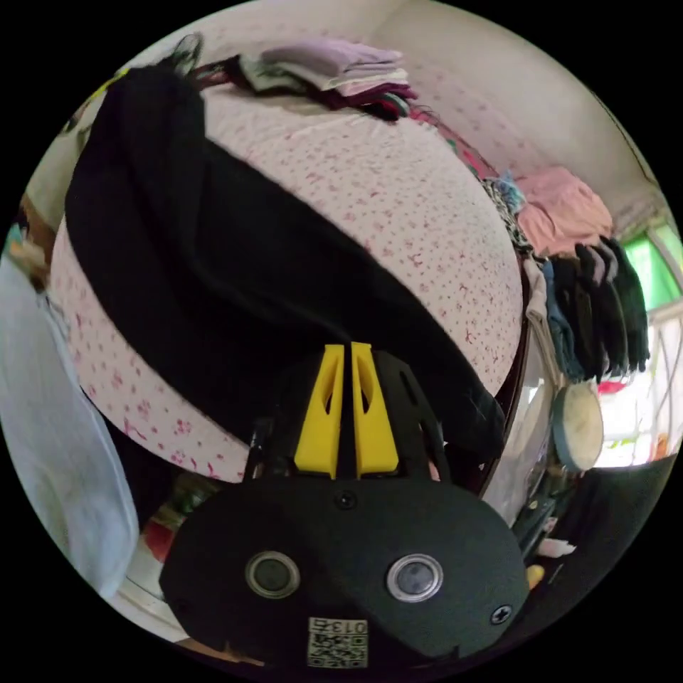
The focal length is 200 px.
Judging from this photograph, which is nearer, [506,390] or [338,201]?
[338,201]

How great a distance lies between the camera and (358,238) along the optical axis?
278 millimetres

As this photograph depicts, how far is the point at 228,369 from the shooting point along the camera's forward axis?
0.187m

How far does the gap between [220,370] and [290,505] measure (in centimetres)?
18.3

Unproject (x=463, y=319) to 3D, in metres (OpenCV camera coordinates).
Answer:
(0.225, -0.052, 0.334)

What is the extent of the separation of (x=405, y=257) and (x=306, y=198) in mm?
188

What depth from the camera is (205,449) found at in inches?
6.68

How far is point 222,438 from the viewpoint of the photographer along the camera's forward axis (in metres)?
0.179

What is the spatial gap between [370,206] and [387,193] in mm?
76

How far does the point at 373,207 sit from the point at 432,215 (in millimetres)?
166

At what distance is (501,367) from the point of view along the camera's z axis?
1.207ft

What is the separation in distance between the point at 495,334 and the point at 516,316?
0.181m

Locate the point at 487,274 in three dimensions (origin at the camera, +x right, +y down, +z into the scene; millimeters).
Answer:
(364, -183, 408)

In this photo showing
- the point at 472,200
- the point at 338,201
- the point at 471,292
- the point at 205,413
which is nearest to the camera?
the point at 205,413

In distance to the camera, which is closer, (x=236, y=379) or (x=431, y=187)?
(x=236, y=379)

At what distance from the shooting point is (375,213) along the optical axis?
301 millimetres

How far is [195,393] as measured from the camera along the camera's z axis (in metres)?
0.172

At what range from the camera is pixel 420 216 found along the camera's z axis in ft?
1.136

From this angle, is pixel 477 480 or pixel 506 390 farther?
pixel 506 390

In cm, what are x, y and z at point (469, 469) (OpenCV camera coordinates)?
(26.6, 25.6, 32.3)

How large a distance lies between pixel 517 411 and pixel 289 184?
2.084 ft

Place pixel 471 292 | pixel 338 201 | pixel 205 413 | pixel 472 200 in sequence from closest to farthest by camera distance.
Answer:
pixel 205 413
pixel 338 201
pixel 471 292
pixel 472 200

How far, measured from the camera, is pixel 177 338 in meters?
0.172
